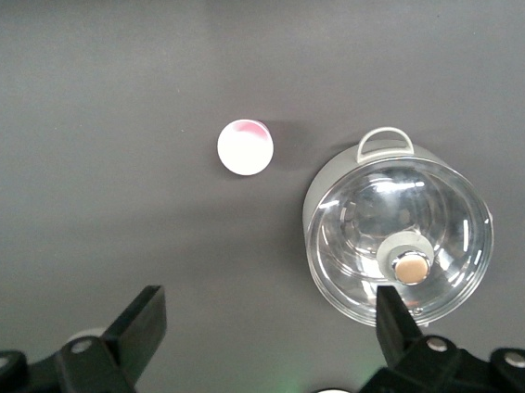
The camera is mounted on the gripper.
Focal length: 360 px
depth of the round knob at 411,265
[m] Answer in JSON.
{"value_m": 0.409}
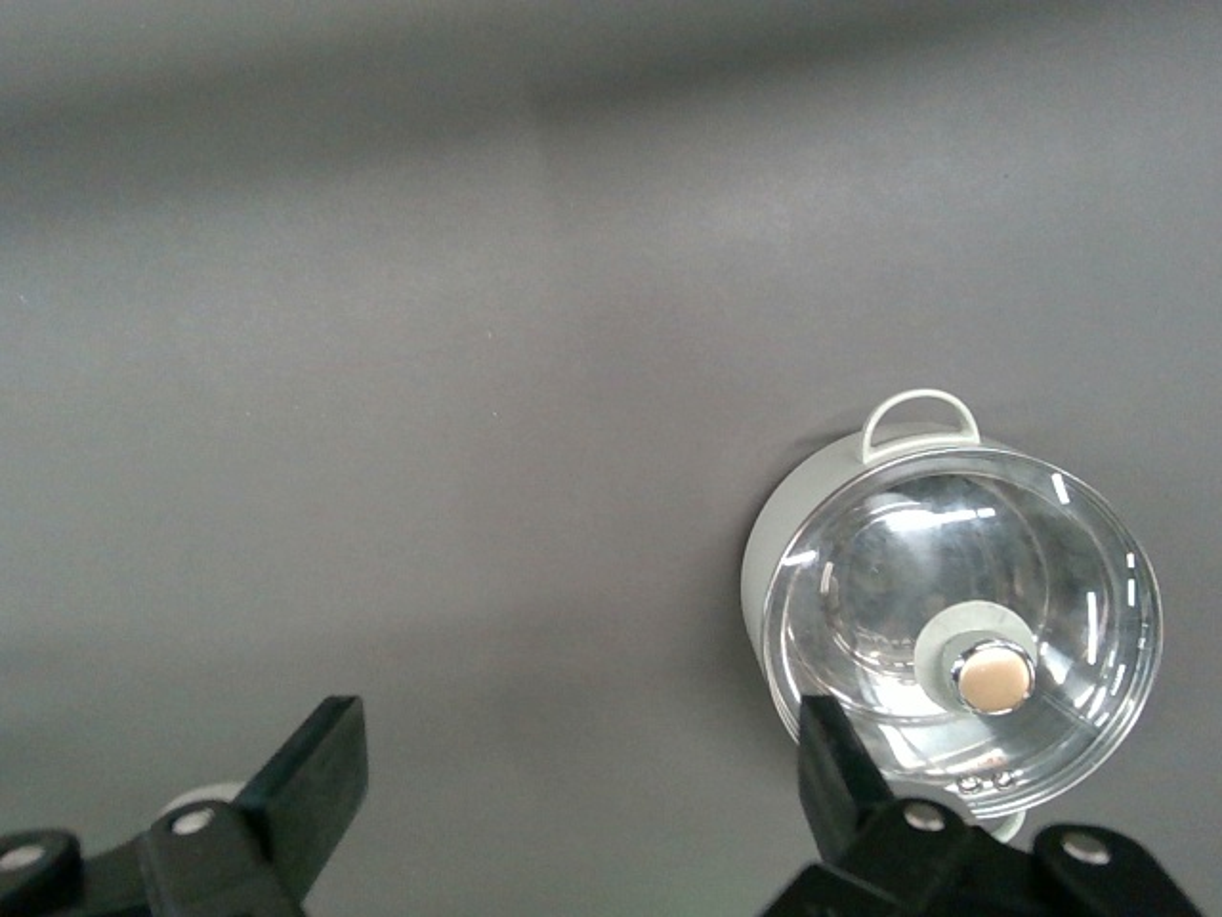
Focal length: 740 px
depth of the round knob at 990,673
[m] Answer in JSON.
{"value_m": 0.397}
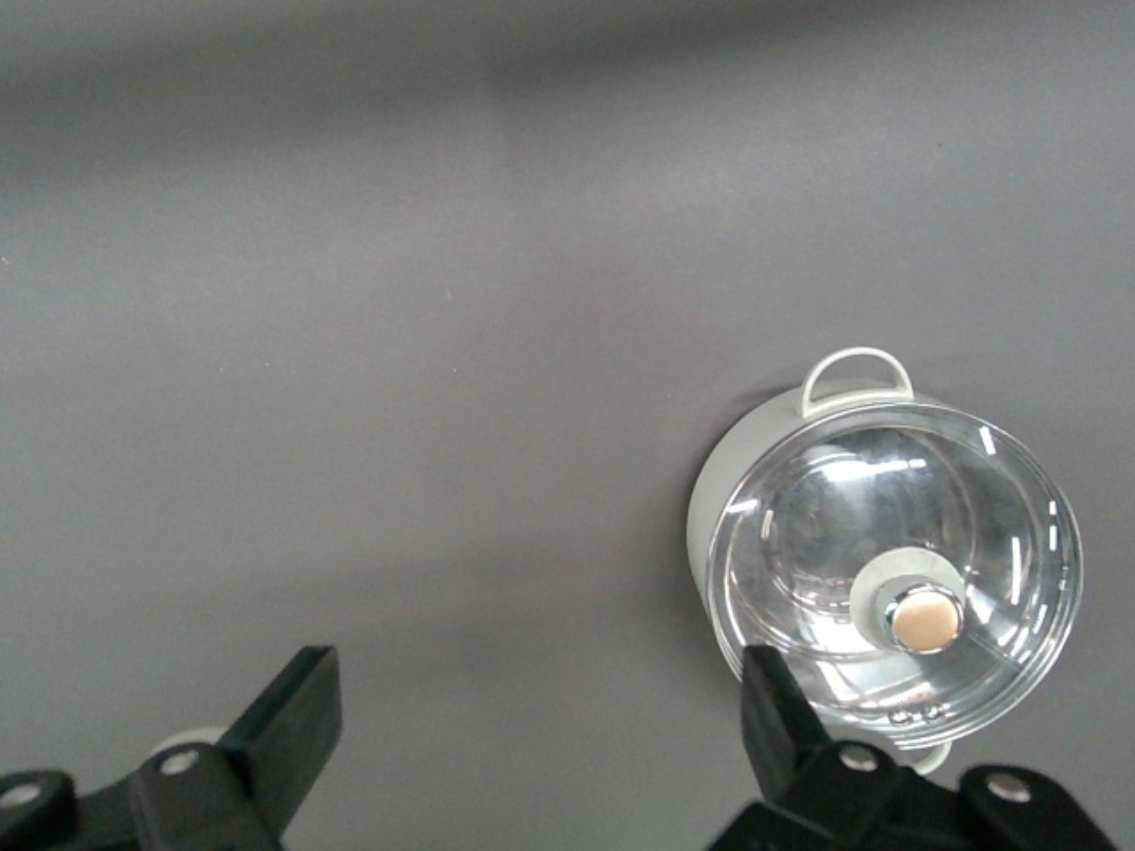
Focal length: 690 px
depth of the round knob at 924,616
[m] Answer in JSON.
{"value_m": 0.393}
